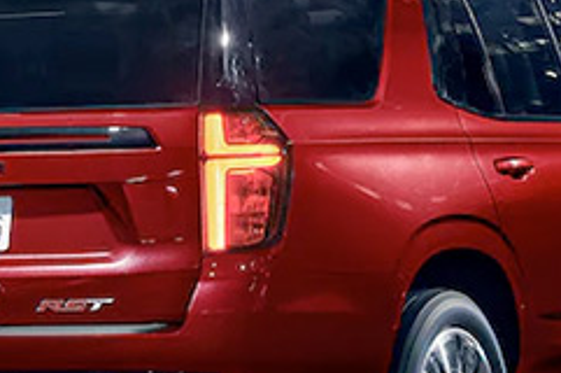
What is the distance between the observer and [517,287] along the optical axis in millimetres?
8359

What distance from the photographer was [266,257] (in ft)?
23.7

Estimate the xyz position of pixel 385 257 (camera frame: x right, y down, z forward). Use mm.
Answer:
(310, 210, 7593)

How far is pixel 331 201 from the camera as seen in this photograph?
7.41 metres

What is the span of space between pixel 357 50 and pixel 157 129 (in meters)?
0.91

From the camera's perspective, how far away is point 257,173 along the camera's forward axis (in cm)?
726

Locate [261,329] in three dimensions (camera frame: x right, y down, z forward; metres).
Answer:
(-0.05, 0.40, 7.22)

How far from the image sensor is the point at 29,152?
7.25m

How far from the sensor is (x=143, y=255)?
718 cm

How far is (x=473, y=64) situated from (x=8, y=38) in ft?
5.37

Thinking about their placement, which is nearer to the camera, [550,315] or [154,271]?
[154,271]

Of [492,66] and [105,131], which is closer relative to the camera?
[105,131]

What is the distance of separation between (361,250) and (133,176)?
2.46 ft

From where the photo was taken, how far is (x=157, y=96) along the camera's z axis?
7336 mm

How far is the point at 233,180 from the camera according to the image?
23.7 ft

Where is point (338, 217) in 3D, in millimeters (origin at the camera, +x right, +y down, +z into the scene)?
(168, 91, 7420)

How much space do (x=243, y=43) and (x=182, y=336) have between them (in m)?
0.90

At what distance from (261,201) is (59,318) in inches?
26.0

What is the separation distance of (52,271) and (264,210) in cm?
62

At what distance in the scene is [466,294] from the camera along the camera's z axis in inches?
327

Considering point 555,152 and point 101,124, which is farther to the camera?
point 555,152
